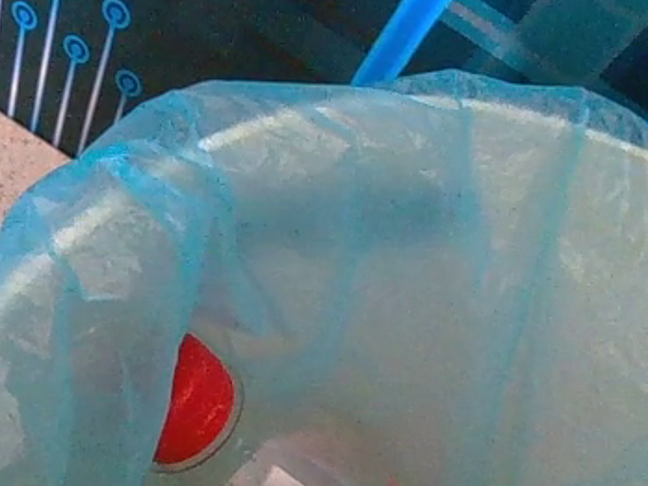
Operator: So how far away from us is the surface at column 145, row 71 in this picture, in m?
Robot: 0.411 metres
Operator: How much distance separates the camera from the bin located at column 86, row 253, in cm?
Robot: 10.3 centimetres
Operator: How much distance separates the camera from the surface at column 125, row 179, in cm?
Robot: 11.0 centimetres
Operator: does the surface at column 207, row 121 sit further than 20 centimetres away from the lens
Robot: Nope
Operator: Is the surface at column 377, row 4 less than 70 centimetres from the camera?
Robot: Yep
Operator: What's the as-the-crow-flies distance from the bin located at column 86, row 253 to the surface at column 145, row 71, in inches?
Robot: 13.0 inches
